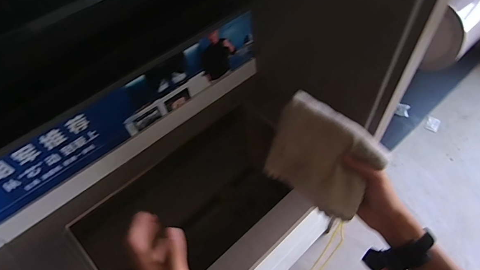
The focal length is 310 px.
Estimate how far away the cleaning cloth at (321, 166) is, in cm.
47.7
